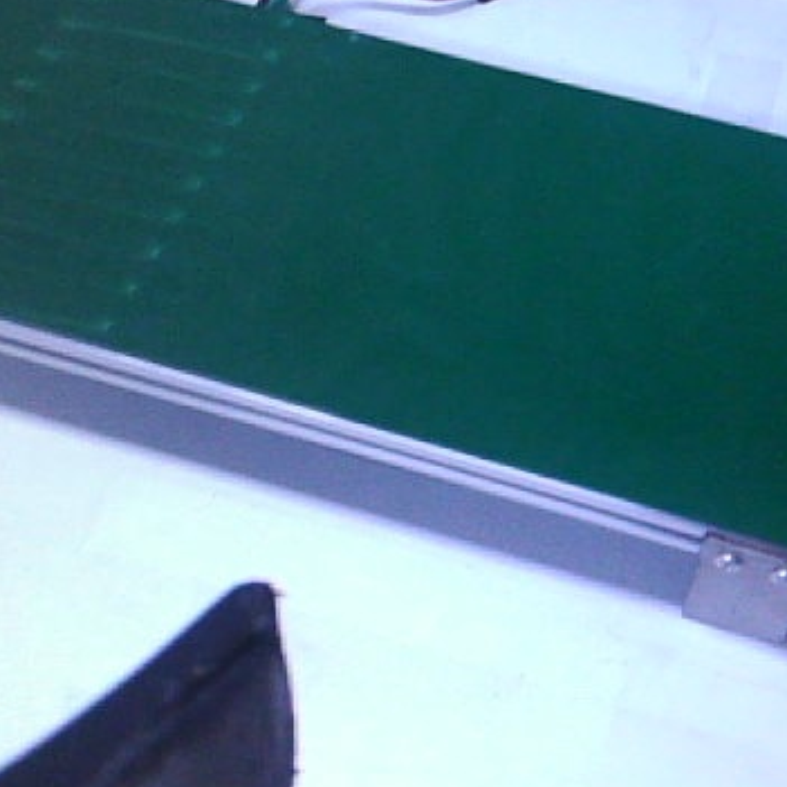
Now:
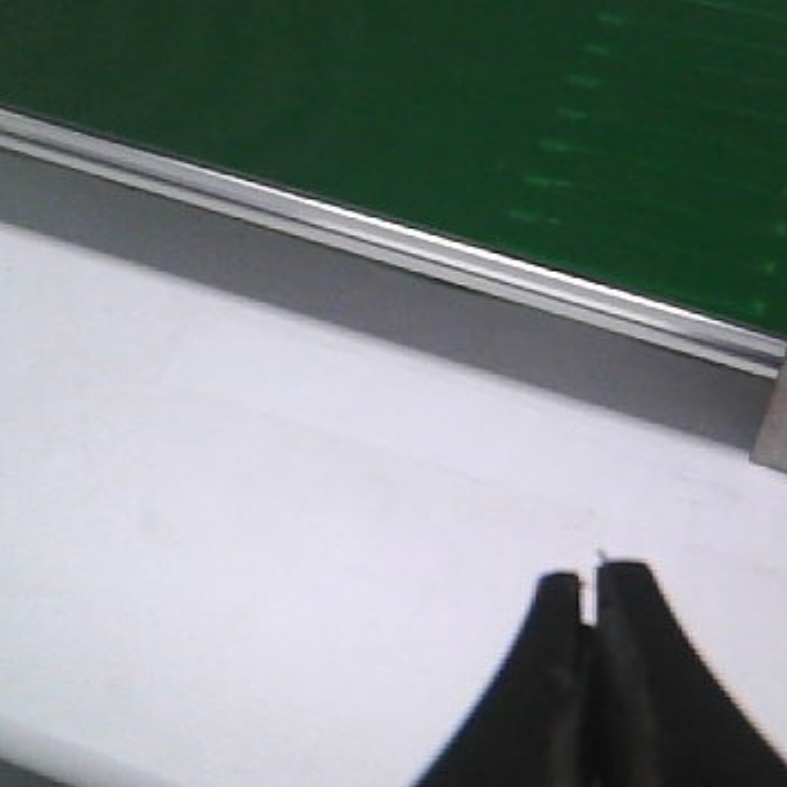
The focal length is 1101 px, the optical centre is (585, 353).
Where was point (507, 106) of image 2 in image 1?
[425, 273]
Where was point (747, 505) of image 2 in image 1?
[679, 665]
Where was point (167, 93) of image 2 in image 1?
[78, 270]
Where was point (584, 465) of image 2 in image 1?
[514, 627]
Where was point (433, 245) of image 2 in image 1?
[348, 428]
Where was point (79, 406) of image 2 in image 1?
[0, 581]
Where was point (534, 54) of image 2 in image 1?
[453, 216]
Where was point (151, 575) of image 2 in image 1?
hidden
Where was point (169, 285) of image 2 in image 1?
[93, 445]
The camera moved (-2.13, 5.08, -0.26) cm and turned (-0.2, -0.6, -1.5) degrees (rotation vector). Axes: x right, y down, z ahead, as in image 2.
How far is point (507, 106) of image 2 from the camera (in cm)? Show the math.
In image 1: (425, 273)
Lens distortion: small
Without the rotation = (425, 273) rotated by (0.2, 0.6, 1.5) degrees = (439, 265)
Disparity in y = 265 − 106 = 159 px
Pixels from centre = 265 − 353 = -88 px
Depth = (focal length × move down − pixels from centre × move ahead) / disparity = (1101 × 5.08 − (-88) × (-0.26)) / 159 = (5593.08 − 22.88) / 159 = 5570.2 / 159 = 35.0 cm
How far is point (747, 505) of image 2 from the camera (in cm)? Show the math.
In image 1: (679, 665)
Lens distortion: small
Without the rotation = (679, 665) rotated by (0.2, 0.6, 1.5) degrees = (682, 664)
Disparity in y = 664 − 505 = 159 px
Pixels from centre = 664 − 353 = 311 px
Depth = (focal length × move down − pixels from centre × move ahead) / disparity = (1101 × 5.08 − 311 × (-0.26)) / 159 = (5593.08 − (-80.86)) / 159 = 5673.94 / 159 = 35.7 cm
